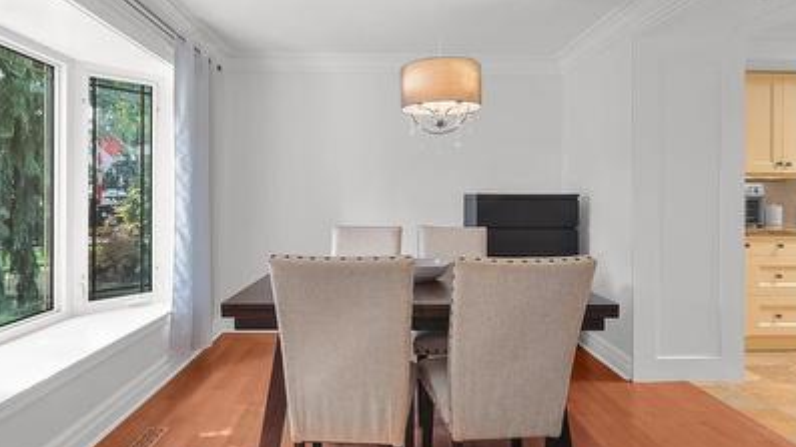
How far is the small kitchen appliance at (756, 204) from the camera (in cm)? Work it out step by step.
Opposite edges: (754, 181), (754, 227)
Real span ≈ 39.2 cm
Apparent span = 227 - 181 = 46 px
Focal length ≈ 520 px
Distance = focal length · real span / apparent span = 520 · 39.2 / 46 = 443.1 cm
